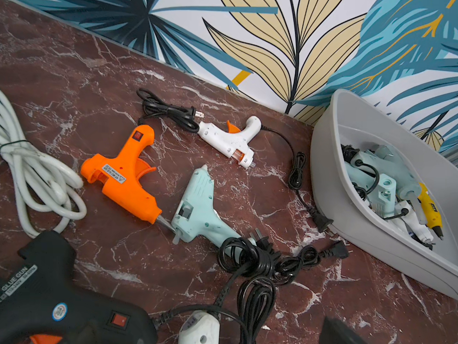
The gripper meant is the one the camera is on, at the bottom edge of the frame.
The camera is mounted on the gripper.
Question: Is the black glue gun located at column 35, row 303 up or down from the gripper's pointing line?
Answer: down

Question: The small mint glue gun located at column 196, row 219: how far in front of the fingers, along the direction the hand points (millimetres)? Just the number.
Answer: 185

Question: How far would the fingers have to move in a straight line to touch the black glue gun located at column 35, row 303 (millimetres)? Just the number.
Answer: 164

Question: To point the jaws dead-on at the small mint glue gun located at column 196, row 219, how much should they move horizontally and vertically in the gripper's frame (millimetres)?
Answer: left 15 / down 68

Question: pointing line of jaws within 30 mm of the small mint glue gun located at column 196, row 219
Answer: nope

